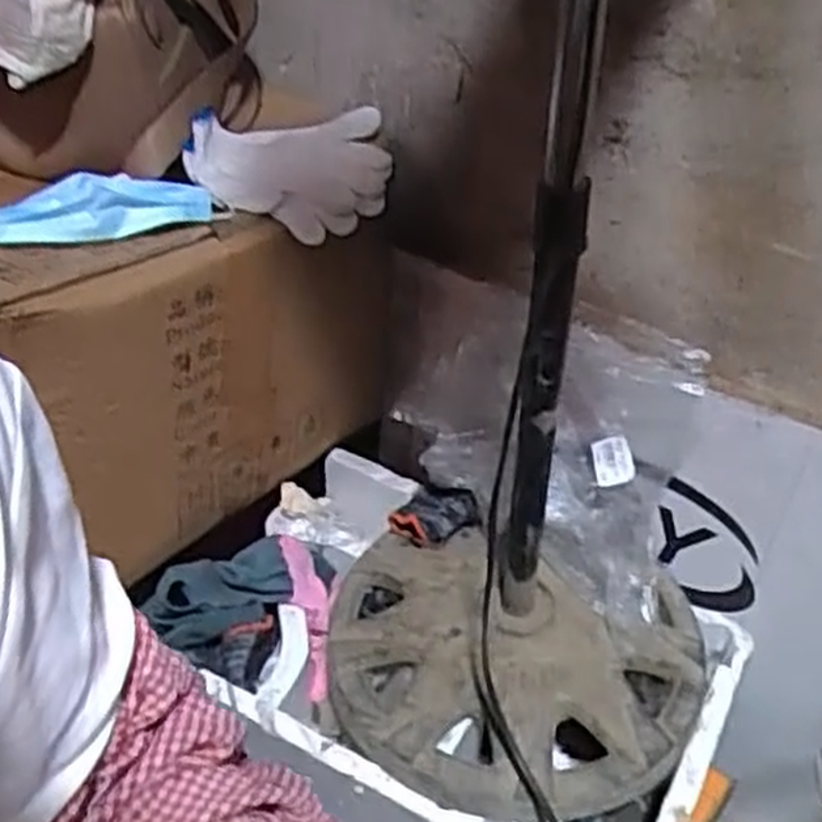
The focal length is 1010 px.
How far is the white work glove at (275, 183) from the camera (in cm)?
79.0
